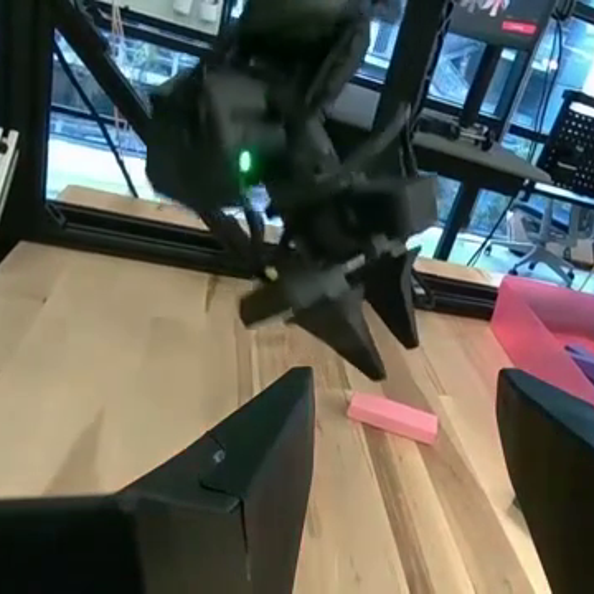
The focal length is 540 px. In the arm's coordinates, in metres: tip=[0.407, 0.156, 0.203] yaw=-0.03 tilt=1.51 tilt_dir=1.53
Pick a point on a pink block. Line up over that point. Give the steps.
Pink block: pixel (378, 411)
Spot straight below the gripper: below the picture
Error right in the picture ~ 0.051 m
Error up in the picture ~ 0.271 m
Picture right, in the arm's axes = (cos(yaw), sin(yaw)) = (cos(-0.03), sin(-0.03)) = (1.000, -0.030)
Picture up, in the arm's axes = (-sin(yaw), cos(yaw)) = (0.030, 1.000)
Move = error right * picture right + error up * picture up = 0.051 * (1.000, -0.030) + 0.271 * (0.030, 1.000) = (0.059, 0.269) m
Goal = tip + move = (0.407, 0.156) + (0.059, 0.269) = (0.466, 0.425) m
Distance to move = sqrt(0.059**2 + 0.269**2) = 0.275 m
Lined up before the move (within 0.02 m)? 0.275 >= 0.02, so no
